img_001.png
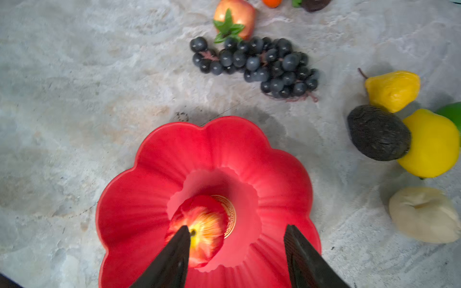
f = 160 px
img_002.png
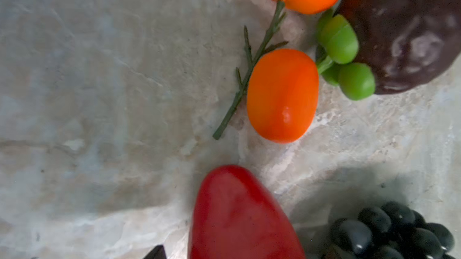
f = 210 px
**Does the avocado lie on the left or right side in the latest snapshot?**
right

